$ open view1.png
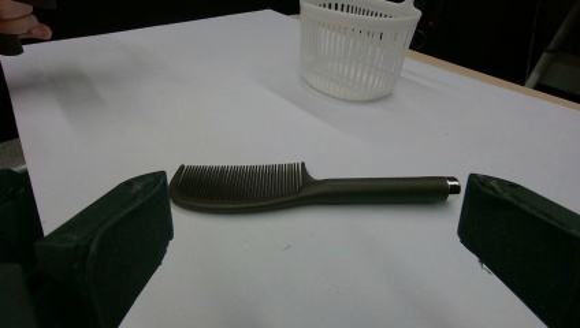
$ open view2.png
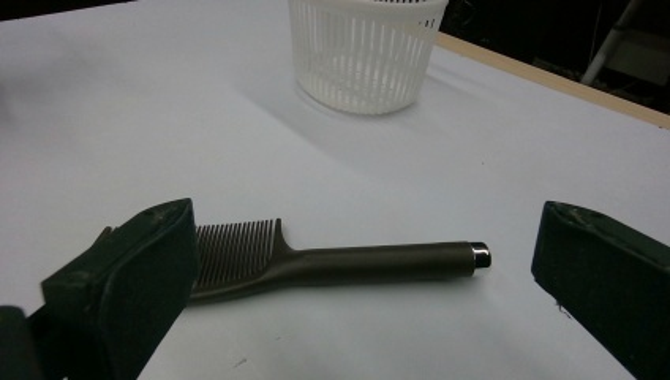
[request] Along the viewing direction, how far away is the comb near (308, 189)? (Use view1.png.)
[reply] 22.1 centimetres.
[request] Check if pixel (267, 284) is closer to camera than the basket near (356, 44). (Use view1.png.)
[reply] Yes.
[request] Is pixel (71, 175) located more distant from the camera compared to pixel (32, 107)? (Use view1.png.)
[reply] No.
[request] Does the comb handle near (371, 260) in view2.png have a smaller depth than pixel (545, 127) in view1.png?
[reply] Yes.
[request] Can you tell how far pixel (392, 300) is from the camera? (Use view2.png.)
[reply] 18.0 centimetres.
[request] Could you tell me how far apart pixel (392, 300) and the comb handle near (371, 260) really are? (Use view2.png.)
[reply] 2.5 centimetres.
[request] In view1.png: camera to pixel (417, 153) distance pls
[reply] 27.8 centimetres.
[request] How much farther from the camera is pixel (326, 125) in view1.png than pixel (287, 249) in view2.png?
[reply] 12.4 centimetres.
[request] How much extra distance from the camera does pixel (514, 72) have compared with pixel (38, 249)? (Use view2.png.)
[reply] 23.2 centimetres.
